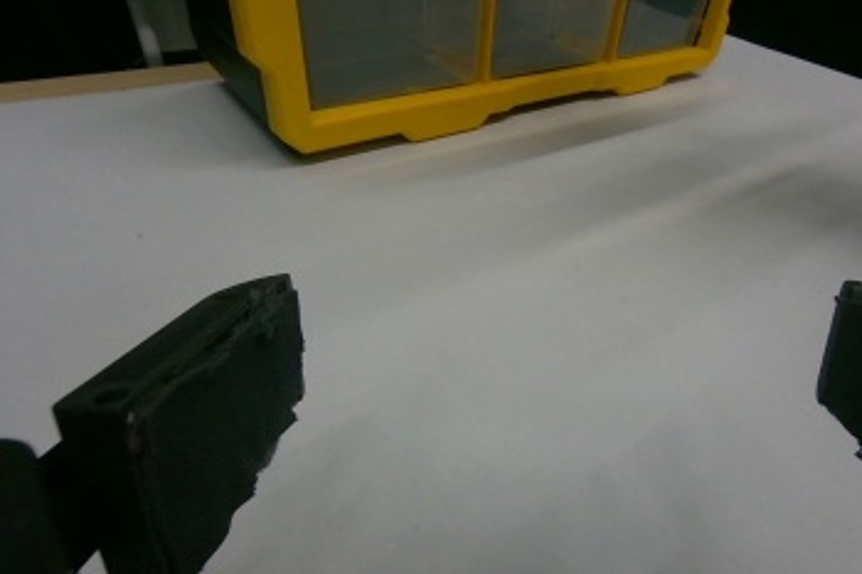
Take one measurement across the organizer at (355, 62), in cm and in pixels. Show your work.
Physical span ~ 38.4 cm
Edges: (215, 67), (703, 67)
Span in pixels = 703 - 215 = 488 px
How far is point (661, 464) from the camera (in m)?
0.172
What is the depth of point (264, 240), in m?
0.236
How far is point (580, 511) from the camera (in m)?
0.156
